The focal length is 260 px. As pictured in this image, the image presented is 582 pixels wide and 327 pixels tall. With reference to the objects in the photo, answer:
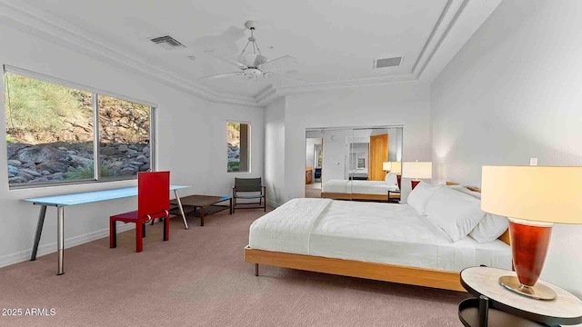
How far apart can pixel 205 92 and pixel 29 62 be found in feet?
9.52

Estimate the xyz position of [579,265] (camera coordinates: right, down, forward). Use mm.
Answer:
(1705, 604, 1513)

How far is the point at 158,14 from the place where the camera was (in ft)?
9.30

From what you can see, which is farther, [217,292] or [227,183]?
[227,183]

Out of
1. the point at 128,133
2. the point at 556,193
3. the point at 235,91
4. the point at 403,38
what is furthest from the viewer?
the point at 235,91

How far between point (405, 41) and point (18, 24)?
15.0 feet

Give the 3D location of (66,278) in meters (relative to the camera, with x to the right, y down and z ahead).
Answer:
(-2.24, 1.15, 2.55)

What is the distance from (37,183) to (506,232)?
199 inches

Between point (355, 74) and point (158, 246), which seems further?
point (355, 74)

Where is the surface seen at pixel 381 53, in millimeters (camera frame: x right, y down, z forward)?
(1346, -1643, 3809)

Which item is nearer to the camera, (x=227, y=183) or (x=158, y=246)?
(x=158, y=246)

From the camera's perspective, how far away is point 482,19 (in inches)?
105

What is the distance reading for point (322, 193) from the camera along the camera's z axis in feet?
17.7

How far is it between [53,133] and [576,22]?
5243 millimetres

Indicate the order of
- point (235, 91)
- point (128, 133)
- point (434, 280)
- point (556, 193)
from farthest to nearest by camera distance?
point (235, 91), point (128, 133), point (434, 280), point (556, 193)

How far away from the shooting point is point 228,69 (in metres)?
4.54

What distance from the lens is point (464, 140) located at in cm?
317

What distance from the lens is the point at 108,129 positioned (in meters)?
4.13

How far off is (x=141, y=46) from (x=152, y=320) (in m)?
3.49

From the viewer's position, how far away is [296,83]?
525 centimetres

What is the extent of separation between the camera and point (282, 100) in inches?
231

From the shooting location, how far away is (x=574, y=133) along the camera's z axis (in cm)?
156

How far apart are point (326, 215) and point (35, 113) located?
3829 millimetres
